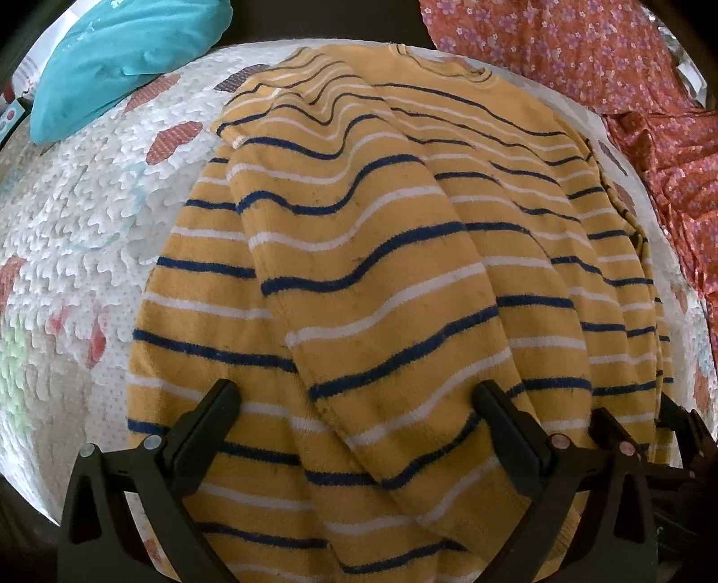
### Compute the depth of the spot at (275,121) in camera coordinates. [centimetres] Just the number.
15.0

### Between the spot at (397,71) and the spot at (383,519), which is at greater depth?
spot at (397,71)

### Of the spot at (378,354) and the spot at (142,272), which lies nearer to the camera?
spot at (378,354)

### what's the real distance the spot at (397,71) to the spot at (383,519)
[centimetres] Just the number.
36.4

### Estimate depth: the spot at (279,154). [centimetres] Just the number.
14.2

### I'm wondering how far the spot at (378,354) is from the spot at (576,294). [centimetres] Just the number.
14.4

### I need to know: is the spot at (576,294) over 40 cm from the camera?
no

